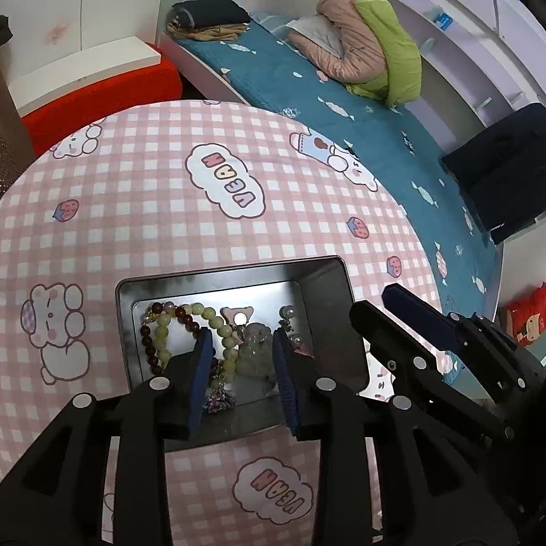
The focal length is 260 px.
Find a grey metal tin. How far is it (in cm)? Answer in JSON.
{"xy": [342, 319], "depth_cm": 17.1}
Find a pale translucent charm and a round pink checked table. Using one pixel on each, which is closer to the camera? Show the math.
Pale translucent charm: pixel (256, 353), depth ≈ 19.2 cm
Round pink checked table: pixel (158, 202), depth ≈ 21.2 cm
Comparison: 19.2 < 21.2
Closer to the camera: pale translucent charm
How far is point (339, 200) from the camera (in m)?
0.274
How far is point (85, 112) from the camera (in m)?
0.703
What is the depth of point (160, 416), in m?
0.067
